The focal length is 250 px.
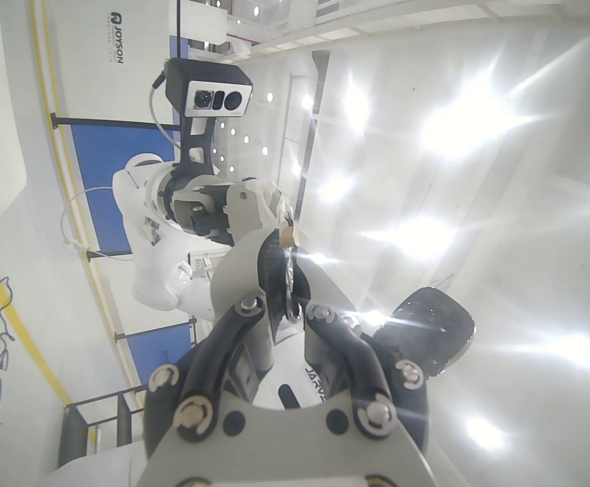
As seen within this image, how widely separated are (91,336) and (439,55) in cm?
595.2

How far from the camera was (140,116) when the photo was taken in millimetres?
2472

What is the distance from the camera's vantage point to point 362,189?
484.0cm

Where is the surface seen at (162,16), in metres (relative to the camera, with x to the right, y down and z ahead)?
(-1.209, -2.067, 2.150)

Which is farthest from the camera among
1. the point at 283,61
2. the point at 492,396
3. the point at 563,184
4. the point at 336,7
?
the point at 283,61

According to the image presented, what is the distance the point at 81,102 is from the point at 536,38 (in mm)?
5266

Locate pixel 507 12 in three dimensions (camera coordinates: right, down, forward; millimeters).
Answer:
(2650, -2899, 2767)

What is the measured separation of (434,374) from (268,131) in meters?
6.463

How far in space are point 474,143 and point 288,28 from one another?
4.056 meters

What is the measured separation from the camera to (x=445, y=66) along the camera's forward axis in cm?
356.7

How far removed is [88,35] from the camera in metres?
1.999

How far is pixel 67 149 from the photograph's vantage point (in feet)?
7.767

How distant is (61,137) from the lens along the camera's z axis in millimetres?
2299

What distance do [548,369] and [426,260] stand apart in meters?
2.158

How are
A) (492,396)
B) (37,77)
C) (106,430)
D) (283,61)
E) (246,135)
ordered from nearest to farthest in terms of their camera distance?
(37,77) → (106,430) → (492,396) → (283,61) → (246,135)

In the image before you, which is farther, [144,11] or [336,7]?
[336,7]

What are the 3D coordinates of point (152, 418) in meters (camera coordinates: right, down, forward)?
(-0.038, 0.046, 0.061)

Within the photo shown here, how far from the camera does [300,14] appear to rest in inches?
177.69

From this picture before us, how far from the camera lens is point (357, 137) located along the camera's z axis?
15.527ft

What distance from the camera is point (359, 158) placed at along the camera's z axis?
4.774m

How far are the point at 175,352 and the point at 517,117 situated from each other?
6.211 m

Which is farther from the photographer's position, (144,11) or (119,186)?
(144,11)

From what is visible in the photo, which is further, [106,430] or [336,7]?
[336,7]
